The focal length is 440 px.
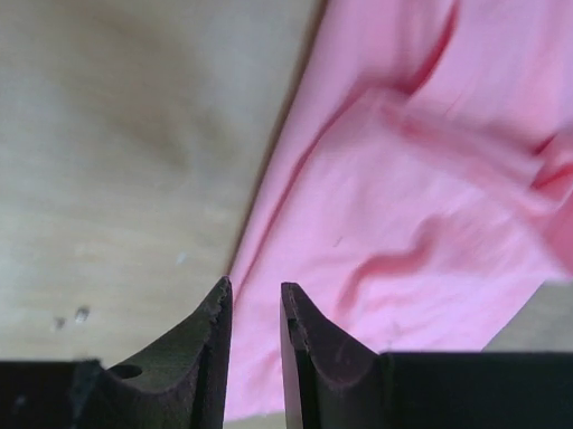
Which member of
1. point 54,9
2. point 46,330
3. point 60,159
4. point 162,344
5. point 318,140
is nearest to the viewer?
point 162,344

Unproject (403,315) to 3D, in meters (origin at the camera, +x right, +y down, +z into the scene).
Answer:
(0.072, 0.063, 0.271)

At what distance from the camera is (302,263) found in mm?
204

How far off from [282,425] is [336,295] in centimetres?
19.8

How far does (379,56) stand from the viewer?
14.8 cm

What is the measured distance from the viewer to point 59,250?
0.159 meters

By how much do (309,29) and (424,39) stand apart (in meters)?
0.039

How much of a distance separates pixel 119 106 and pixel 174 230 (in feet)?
0.187

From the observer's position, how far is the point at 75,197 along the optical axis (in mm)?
146

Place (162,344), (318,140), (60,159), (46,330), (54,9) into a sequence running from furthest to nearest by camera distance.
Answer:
(46,330)
(318,140)
(60,159)
(54,9)
(162,344)

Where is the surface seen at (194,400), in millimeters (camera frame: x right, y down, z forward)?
(-13, 26, 59)

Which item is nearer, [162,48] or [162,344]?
[162,344]

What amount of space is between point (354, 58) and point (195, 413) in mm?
121

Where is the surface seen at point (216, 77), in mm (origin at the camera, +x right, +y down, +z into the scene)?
(-22, -42, 136)

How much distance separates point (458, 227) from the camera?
0.194m

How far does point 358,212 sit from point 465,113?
0.055 m

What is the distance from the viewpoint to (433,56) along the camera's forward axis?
0.492 ft

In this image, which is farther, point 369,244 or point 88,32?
point 369,244

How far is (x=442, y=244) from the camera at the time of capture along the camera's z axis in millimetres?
200

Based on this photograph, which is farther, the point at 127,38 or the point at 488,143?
the point at 488,143

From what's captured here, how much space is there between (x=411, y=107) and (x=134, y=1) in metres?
0.096

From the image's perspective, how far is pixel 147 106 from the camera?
0.134 metres

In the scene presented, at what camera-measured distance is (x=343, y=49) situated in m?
0.142
